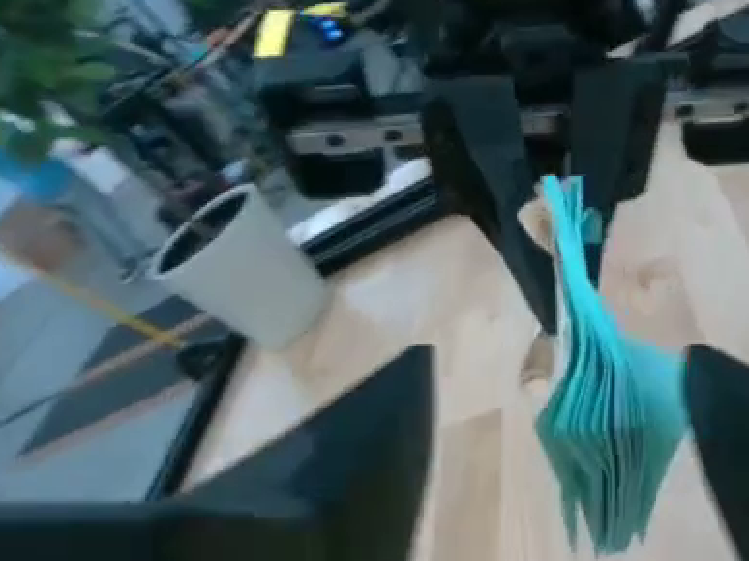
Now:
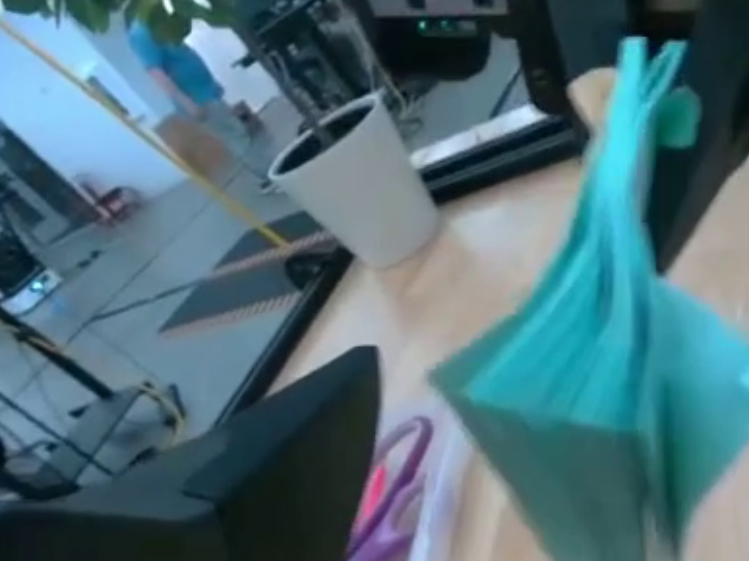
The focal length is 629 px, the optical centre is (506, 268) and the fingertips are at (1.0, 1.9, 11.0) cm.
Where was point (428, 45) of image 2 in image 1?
[335, 166]
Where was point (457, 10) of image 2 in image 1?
[370, 145]
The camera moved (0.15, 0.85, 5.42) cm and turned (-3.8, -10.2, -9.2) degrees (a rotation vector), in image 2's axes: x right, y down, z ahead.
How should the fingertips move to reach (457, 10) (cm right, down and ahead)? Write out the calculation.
Match in image 1: (370, 145)
Lens distortion: small
Corrected for the turn = (370, 145) rotated by (3.8, 10.2, 9.2) degrees = (507, 93)
Parallax in y = 93 - 10 = 83 px
Pixels from centre = 93 - 268 = -175 px
Depth = (focal length * move down - pixels from centre * move ahead) / parallax = (629 * 0.85 - (-175) * 5.42) / 83 = (534.65 - (-948.5)) / 83 = 1483.15 / 83 = 17.9 cm
Right of the camera = (x - centre x) * depth / focal length = (457 - 506) * 17.9 / 629 = -1.4 cm
Down from the camera = (y - centre y) * depth / focal length = (10 - 268) * 17.9 / 629 = -7.3 cm
From the fingertips = (right, down, depth) - fingertips = (-1.4, -7.3, 17.9) - (1.0, 1.9, 11.0) = (-2.4, -9.2, 6.9) cm
If I closed now, would that point be between the fingertips? no
